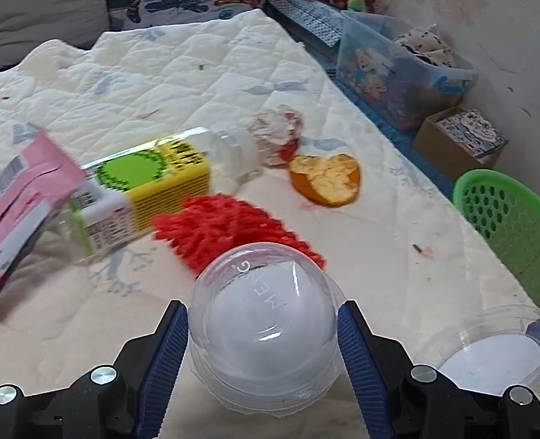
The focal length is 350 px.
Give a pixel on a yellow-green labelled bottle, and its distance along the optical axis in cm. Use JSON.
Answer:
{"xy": [142, 189], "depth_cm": 21.2}

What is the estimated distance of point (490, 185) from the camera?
459mm

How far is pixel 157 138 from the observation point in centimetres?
31.5

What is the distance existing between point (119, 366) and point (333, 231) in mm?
218

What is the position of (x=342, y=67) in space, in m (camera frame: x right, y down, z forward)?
(0.254, -0.528, 1.124)

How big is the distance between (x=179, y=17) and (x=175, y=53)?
1.011 meters

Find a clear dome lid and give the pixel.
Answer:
(264, 337)

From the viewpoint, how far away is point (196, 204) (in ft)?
0.633

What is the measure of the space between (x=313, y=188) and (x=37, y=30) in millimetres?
1367

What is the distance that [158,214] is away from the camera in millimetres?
231

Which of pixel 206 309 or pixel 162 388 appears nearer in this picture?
pixel 162 388

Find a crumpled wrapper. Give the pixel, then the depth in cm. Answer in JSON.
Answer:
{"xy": [279, 130], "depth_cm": 27.7}

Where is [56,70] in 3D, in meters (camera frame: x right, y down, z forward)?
(-0.281, -0.198, 0.370)

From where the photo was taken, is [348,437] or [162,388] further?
[348,437]

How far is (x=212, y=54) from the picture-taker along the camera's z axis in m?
0.447

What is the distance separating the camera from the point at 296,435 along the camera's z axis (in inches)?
6.68

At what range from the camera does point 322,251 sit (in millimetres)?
261

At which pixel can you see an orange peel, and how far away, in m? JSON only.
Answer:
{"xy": [327, 181], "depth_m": 0.291}

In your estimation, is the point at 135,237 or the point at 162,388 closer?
the point at 162,388

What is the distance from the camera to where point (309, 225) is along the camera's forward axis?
27.5 centimetres

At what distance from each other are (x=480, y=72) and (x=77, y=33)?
148.3 centimetres

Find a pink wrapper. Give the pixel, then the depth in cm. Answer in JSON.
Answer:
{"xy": [17, 209], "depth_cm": 16.8}
